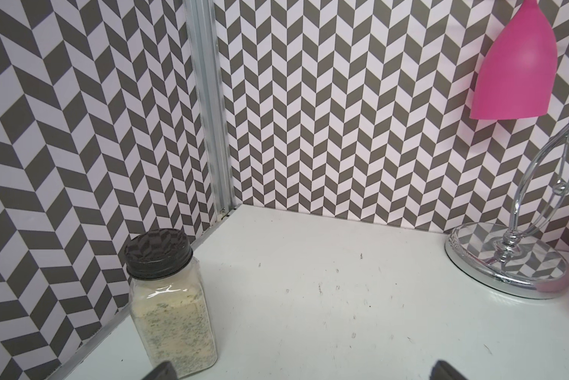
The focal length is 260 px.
<question>you're the gripper. is the jar less than 5.4cm from your fingertips?</question>
<answer>no</answer>
